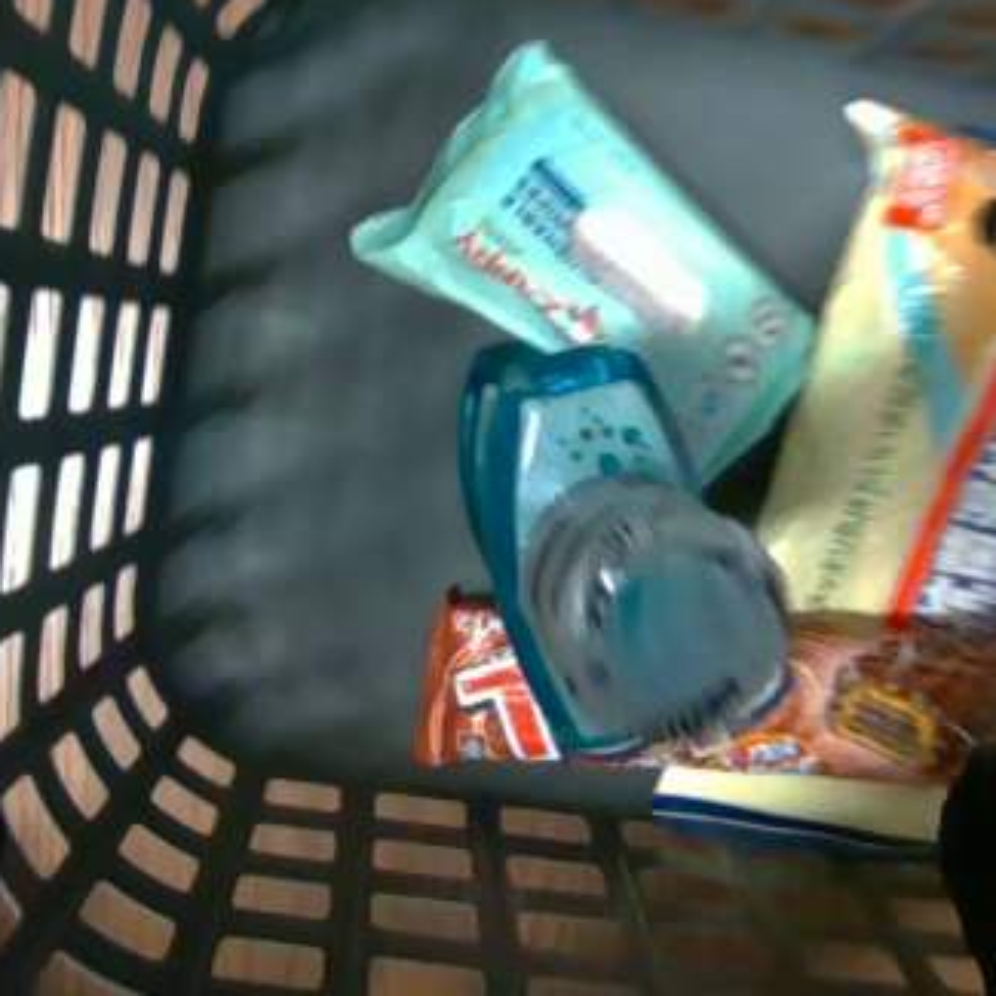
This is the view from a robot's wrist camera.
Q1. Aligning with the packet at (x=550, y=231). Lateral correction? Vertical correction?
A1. 2.3 cm to the right, 0.8 cm up

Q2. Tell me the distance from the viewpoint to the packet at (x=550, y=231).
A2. Approximately 26.1 cm

